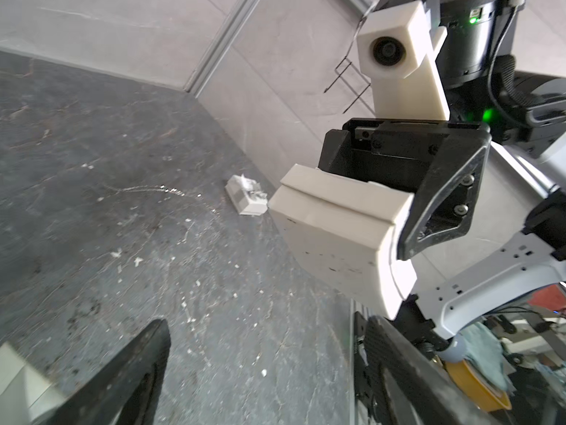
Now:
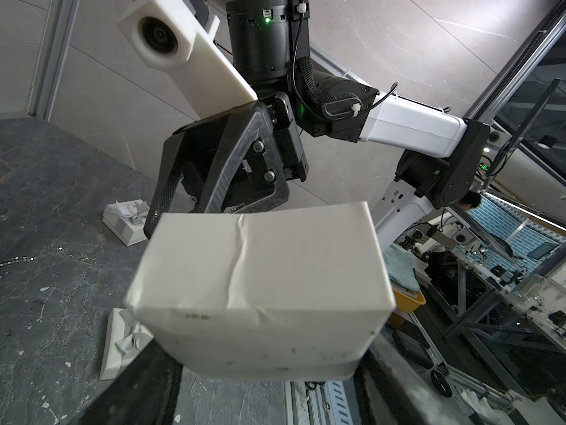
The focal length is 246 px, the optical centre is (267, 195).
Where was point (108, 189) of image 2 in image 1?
[229, 164]
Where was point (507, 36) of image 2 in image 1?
out of view
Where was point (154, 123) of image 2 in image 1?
[274, 122]
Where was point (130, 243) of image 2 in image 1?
[242, 212]
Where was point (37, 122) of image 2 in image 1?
[191, 98]
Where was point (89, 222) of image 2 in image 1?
[216, 184]
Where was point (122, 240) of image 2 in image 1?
[236, 208]
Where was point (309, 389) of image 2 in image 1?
[371, 420]
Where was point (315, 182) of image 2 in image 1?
hidden
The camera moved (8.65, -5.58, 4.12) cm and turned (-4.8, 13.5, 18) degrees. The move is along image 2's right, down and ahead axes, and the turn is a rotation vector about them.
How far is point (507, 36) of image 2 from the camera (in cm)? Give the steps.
In image 1: out of view, so can't triangulate
Estimated depth: about 59.5 cm
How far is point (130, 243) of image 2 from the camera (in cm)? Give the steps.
In image 1: (242, 212)
Lens distortion: small
Corrected for the turn = (242, 212) rotated by (4.8, -13.5, -18) degrees = (186, 209)
Parallax in x = 186 - 130 = 56 px
Pixels from centre = 186 - 267 = -81 px
Depth = (focal length * move right - pixels from centre * move ahead) / parallax = (246 * 8.65 - (-81) * 4.12) / 56 = (2127.9 - (-333.72)) / 56 = 2461.62 / 56 = 44.0 cm
